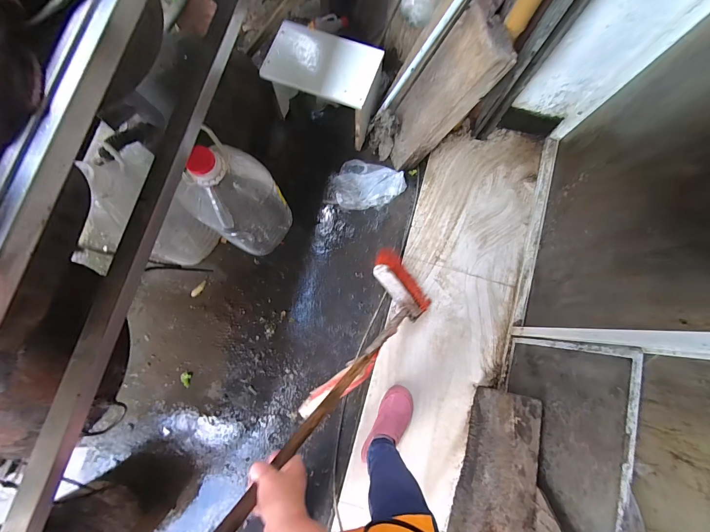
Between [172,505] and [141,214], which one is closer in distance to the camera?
[141,214]

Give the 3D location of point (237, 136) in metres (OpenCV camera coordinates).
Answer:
(-0.336, -0.373, 0.942)

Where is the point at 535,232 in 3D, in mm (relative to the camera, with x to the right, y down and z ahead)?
(624, -117, 1134)

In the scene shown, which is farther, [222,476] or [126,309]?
[222,476]

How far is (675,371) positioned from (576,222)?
1.678 feet

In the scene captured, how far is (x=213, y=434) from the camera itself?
3.428 ft

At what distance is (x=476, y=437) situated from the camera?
3.239ft

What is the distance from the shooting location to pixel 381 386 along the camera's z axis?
1.043 meters

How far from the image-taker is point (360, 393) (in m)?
1.051

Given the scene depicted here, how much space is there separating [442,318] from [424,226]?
0.320 m

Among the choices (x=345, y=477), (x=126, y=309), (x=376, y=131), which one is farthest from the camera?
(x=376, y=131)

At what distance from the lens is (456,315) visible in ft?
3.588

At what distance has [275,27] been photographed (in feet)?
3.319

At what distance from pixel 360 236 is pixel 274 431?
2.270ft

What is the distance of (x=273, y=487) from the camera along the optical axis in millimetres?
438

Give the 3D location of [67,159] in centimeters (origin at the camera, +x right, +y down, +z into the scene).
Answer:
(-33.6, -12.4, 38.4)

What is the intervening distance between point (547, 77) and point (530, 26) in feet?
0.661

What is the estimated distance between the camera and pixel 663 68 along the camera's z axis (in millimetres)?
801

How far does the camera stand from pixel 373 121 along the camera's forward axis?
1152mm

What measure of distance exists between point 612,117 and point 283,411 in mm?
1316

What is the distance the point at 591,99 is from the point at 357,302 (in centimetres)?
95.6

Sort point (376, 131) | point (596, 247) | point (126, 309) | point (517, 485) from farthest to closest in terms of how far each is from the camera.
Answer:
point (376, 131)
point (596, 247)
point (517, 485)
point (126, 309)

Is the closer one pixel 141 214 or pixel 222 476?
pixel 141 214
